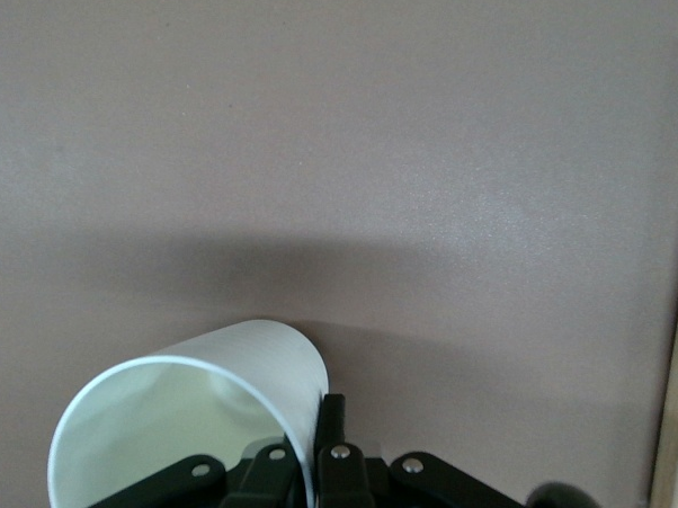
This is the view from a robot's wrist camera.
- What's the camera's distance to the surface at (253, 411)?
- 20.1 cm
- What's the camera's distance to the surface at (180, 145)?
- 20.4 cm
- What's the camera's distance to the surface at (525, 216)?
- 19.1 cm
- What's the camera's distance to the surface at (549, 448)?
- 19.2 cm
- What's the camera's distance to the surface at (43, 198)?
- 21.1 cm
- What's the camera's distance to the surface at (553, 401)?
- 19.2 cm
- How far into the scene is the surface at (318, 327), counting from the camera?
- 20.1 cm
